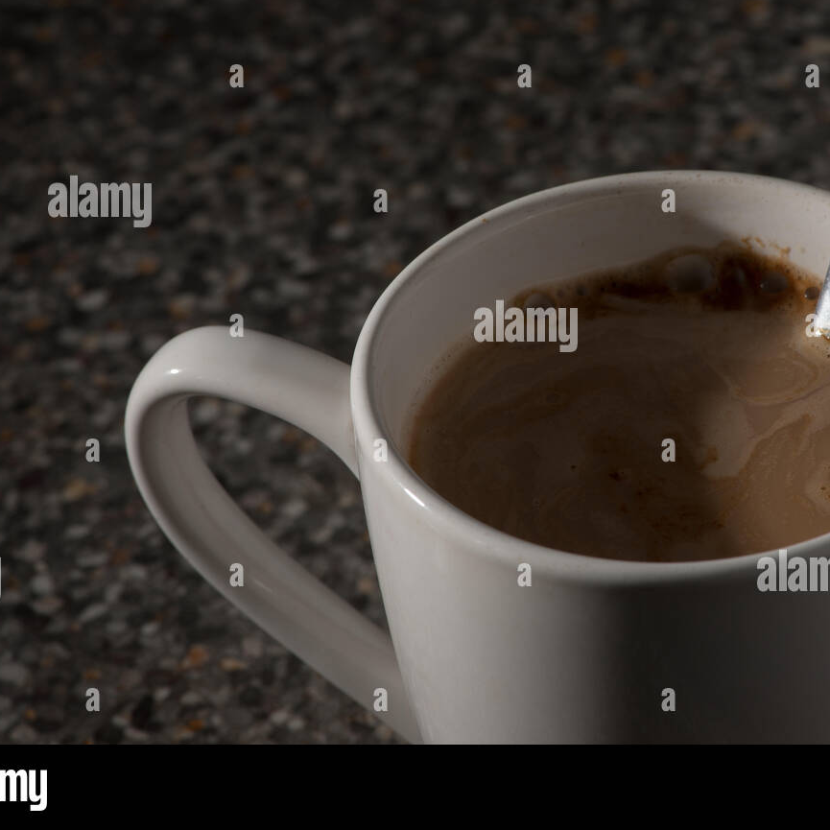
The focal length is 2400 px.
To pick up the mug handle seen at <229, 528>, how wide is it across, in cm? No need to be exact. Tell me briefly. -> 3 centimetres or so.
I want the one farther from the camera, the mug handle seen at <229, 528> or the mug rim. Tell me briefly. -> That would be the mug handle.
